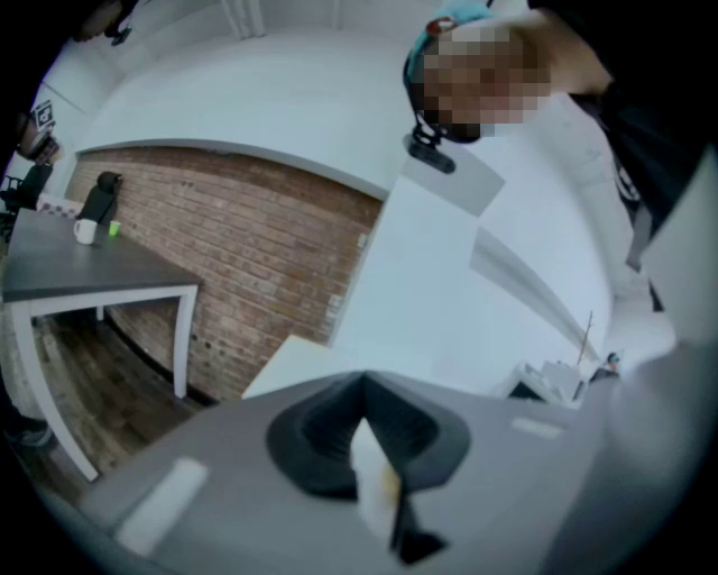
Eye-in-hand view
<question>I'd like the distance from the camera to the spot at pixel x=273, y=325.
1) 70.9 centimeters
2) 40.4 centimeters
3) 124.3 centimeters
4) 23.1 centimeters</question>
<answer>1)</answer>
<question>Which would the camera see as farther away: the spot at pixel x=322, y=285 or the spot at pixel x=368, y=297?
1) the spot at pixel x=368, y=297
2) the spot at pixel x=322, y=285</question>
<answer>2)</answer>
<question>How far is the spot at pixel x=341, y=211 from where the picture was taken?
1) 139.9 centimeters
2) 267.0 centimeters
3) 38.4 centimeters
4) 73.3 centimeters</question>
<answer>4)</answer>
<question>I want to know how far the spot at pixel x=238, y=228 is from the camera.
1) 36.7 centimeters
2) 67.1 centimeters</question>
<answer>2)</answer>
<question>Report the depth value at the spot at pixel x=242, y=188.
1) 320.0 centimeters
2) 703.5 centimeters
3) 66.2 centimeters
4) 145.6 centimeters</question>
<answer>3)</answer>
